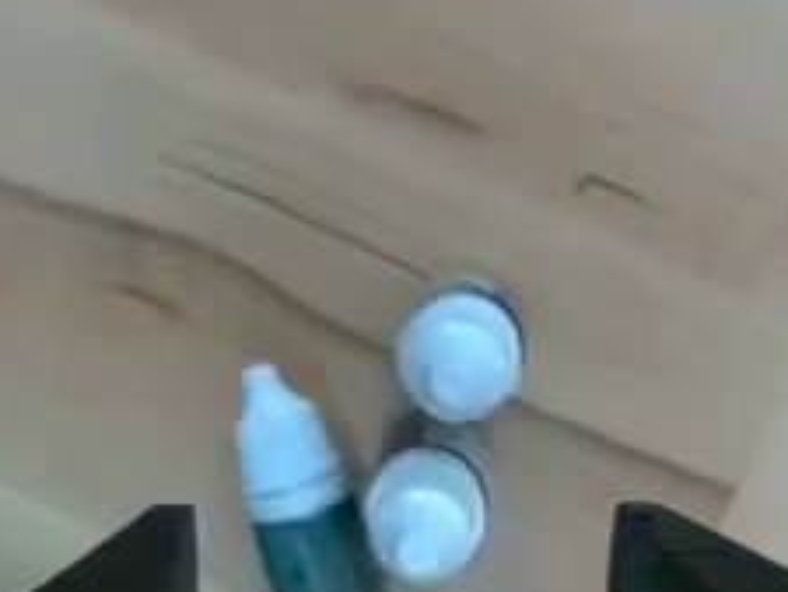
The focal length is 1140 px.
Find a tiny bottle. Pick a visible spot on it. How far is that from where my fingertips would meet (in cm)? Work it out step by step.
Where the fingertips would meet: pixel (429, 565), depth ~ 10.9 cm
Tiny bottle: pixel (432, 485), depth ~ 16.5 cm
Forward = object depth - fingertip depth = 16.5 - 10.9 = 5.6 cm
Right of the fingertips ~ 0.6 cm
Down from the fingertips ~ -0.2 cm
Straight-line distance = sqrt(forward**2 + right**2 + down**2) = sqrt(5.6**2 + 0.6**2 + (-0.2)**2) = 5.6 cm
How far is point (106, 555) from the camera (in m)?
0.091
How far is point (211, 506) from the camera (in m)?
0.209
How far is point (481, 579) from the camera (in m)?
0.204
